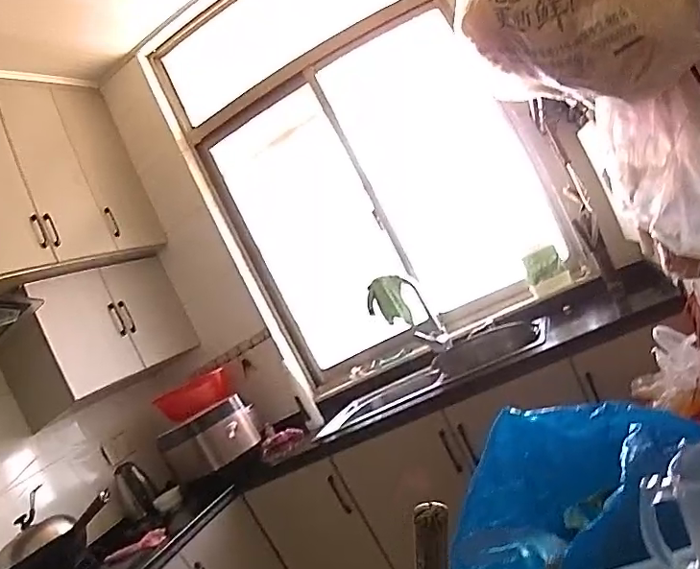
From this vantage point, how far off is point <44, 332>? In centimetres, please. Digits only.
172.0

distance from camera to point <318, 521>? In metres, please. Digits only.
1.703

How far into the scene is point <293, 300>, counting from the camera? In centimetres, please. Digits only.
239.8

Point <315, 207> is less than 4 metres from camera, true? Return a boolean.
true

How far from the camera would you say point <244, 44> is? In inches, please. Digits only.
92.0

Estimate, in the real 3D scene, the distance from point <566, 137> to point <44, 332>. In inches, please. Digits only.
67.7

